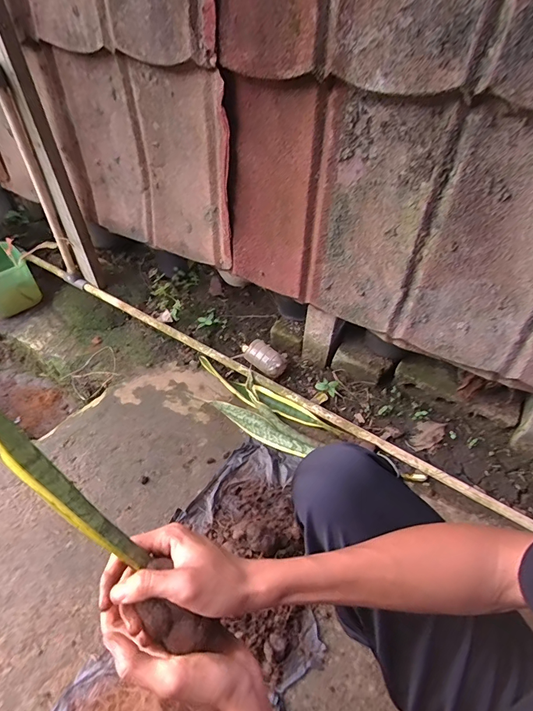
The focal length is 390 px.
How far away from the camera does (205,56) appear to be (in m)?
0.628

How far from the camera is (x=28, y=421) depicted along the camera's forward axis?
1122 millimetres

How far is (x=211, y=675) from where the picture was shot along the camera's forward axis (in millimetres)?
270

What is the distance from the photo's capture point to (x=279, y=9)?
0.552 m

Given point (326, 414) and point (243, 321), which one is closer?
point (326, 414)

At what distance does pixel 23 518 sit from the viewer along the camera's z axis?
30.86 inches

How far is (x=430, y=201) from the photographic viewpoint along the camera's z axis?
1.920ft

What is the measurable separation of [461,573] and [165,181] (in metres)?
0.893

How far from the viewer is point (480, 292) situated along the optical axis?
2.053 feet

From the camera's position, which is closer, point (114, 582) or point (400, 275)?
point (114, 582)

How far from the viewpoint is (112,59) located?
76.3cm

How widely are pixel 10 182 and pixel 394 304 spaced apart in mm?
1215

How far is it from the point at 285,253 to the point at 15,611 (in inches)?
32.58

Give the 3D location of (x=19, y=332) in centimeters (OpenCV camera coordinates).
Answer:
(-74.3, -7.0, 116.4)

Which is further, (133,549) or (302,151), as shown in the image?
(302,151)

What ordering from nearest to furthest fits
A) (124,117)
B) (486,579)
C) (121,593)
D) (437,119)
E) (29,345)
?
1. (121,593)
2. (486,579)
3. (437,119)
4. (124,117)
5. (29,345)

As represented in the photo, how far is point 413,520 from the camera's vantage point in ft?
1.325

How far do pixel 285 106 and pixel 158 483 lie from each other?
750 mm

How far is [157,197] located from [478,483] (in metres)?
0.973

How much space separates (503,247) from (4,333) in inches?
51.08

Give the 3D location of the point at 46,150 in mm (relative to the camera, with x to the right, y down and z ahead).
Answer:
(-517, -482, 912)

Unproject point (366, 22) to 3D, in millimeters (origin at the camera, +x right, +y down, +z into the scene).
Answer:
(131, -436, 510)

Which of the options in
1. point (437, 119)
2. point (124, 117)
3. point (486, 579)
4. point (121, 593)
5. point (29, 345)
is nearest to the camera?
point (121, 593)
